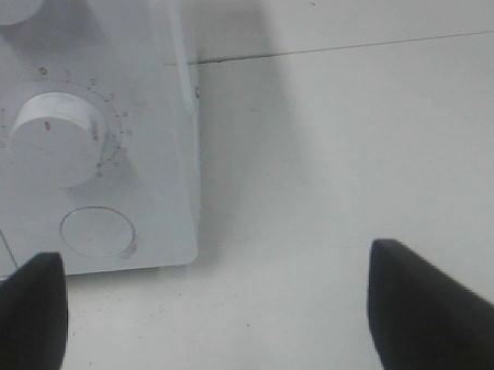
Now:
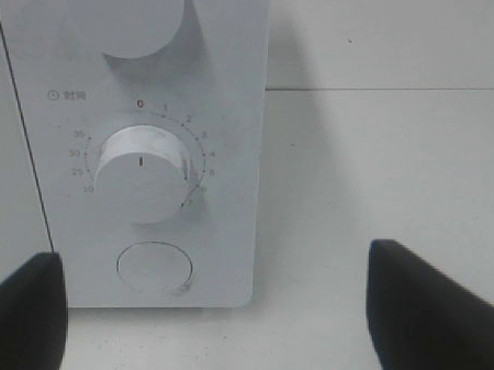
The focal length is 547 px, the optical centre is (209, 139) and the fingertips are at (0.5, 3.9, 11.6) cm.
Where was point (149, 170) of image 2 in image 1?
[57, 134]
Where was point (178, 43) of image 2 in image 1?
[62, 8]
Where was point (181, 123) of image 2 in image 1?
[87, 87]
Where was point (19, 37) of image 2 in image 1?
out of view
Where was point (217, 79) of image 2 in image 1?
[110, 39]
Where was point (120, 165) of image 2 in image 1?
[28, 131]
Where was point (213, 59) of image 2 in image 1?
[101, 20]
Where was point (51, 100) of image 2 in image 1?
out of view
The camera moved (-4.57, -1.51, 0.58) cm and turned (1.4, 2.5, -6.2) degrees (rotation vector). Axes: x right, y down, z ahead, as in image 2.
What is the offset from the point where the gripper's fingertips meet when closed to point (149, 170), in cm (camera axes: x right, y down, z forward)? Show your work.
In image 1: (57, 134)
Lens distortion: small
Without the rotation = (57, 134) rotated by (-1.4, -2.5, 6.2) degrees = (32, 129)
Disparity in x = 32 - 149 = -117 px
Pixels from centre = 32 - 209 = -177 px
Depth = (focal length · move right - pixels from centre · move ahead) / disparity = (547 · (-4.57) - (-177) · 0.58) / (-117) = (-2499.79 - (-102.66)) / (-117) = -2397.13 / (-117) = 20.5 cm
Right of the camera = (x - centre x) · depth / focal length = (149 - 209) · 20.5 / 547 = -2.2 cm
Down from the camera = (y - centre y) · depth / focal length = (170 - 139) · 20.5 / 547 = 1.2 cm
Offset = (right, down, depth) - fingertips = (-2.2, 1.2, 20.5) - (0.5, 3.9, 11.6) = (-2.7, -2.7, 8.9) cm
If I closed now, would that point be between the fingertips? no
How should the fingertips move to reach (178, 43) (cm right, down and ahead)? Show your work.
In image 1: (62, 8)
Lens distortion: small
Without the rotation = (62, 8) rotated by (-1.4, -2.5, 6.2) degrees = (52, 4)
Disparity in x = 52 - 178 = -126 px
Pixels from centre = 52 - 209 = -157 px
Depth = (focal length · move right - pixels from centre · move ahead) / disparity = (547 · (-4.57) - (-157) · 0.58) / (-126) = (-2499.79 - (-91.06)) / (-126) = -2408.73 / (-126) = 19.1 cm
Right of the camera = (x - centre x) · depth / focal length = (178 - 209) · 19.1 / 547 = -1.1 cm
Down from the camera = (y - centre y) · depth / focal length = (43 - 139) · 19.1 / 547 = -3.4 cm
Offset = (right, down, depth) - fingertips = (-1.1, -3.4, 19.1) - (0.5, 3.9, 11.6) = (-1.6, -7.3, 7.5) cm
If I closed now, would that point be between the fingertips? no
